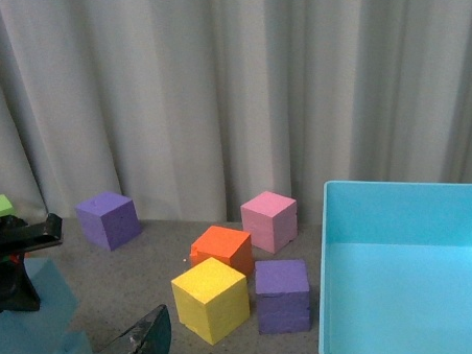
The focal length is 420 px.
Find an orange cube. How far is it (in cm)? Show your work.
Position in the image: (228, 244)
Endpoints: (194, 243), (251, 254)
Apparent span = √((251 − 194)² + (254 − 243)²) = 58 px
True span ≈ 7.5 cm
Distance = focal length × true span / apparent span = 420 × 7.5 / 58 = 54.3 cm
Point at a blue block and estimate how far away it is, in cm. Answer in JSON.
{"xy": [9, 337], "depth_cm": 31.9}
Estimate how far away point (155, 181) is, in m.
0.692
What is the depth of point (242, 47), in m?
0.578
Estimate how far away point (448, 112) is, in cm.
59.9
